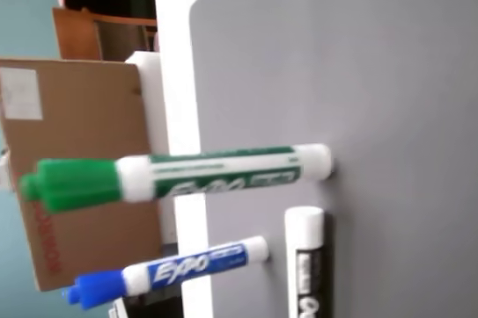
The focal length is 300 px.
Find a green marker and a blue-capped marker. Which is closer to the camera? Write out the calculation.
Green marker: at (69, 184), depth ≈ 9.6 cm
Blue-capped marker: at (96, 288), depth ≈ 15.7 cm
Comparison: 9.6 < 15.7
Answer: green marker
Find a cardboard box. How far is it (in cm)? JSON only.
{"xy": [59, 108], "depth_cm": 51.8}
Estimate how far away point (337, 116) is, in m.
0.134
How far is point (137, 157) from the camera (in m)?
0.107
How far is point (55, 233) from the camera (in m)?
0.548
